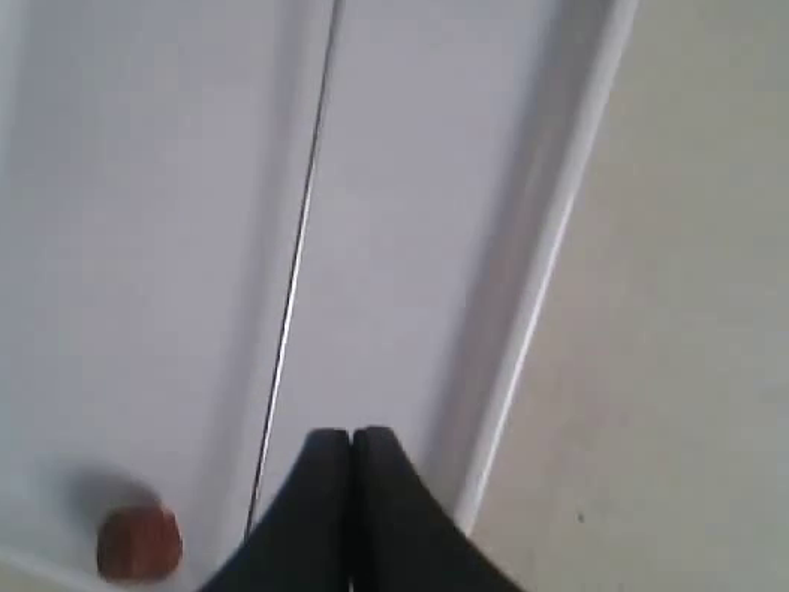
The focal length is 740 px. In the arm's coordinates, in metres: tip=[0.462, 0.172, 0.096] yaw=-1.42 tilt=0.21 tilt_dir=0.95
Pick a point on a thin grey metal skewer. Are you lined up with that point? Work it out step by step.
Thin grey metal skewer: at (271, 412)
Spot straight below the gripper: (395, 317)
Offset right in the picture: about -0.037 m
Offset up in the picture: about -0.033 m
Picture right, in the arm's axes = (cos(yaw), sin(yaw)) = (cos(-1.42), sin(-1.42)) = (0.150, -0.989)
Picture up, in the arm's axes = (-sin(yaw), cos(yaw)) = (0.989, 0.150)
Move = offset right * picture right + offset up * picture up = -0.037 * (0.150, -0.989) + (-0.033) * (0.989, 0.150) = (-0.038, 0.032) m
New position = tip + move = (0.462, 0.172) + (-0.038, 0.032) = (0.424, 0.204) m
Length of the move = sqrt((-0.038)^2 + 0.032^2) = 0.050 m
Lined up (within 0.02 m)? 0.050 >= 0.02, so no
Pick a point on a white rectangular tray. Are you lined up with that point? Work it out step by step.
White rectangular tray: at (122, 134)
Spot straight below the gripper: (395, 317)
Offset right in the picture: about -0.085 m
Offset up in the picture: about 0.052 m
Picture right, in the arm's axes = (cos(yaw), sin(yaw)) = (cos(-1.42), sin(-1.42)) = (0.150, -0.989)
Picture up, in the arm's axes = (-sin(yaw), cos(yaw)) = (0.989, 0.150)
Move = offset right * picture right + offset up * picture up = -0.085 * (0.150, -0.989) + 0.052 * (0.989, 0.150) = (0.039, 0.092) m
New position = tip + move = (0.462, 0.172) + (0.039, 0.092) = (0.501, 0.264) m
Length of the move = sqrt(0.039^2 + 0.092^2) = 0.100 m
Lined up (within 0.02 m)? 0.100 >= 0.02, so no
